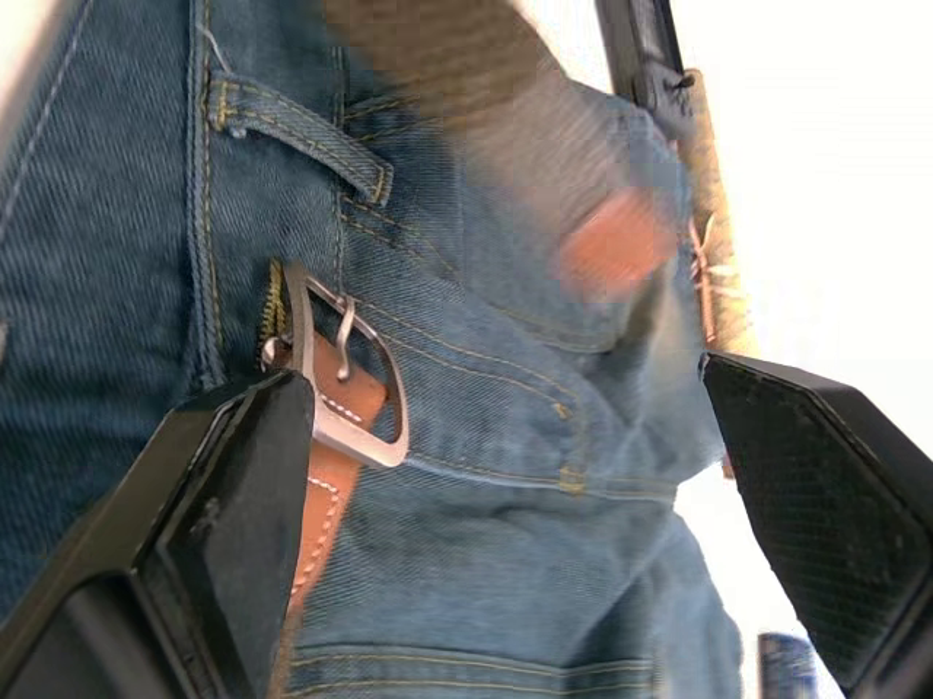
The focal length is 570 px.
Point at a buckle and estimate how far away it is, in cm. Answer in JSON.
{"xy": [289, 350], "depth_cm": 10.7}
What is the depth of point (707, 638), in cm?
29.5
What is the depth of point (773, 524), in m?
0.080
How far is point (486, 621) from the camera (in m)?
0.172
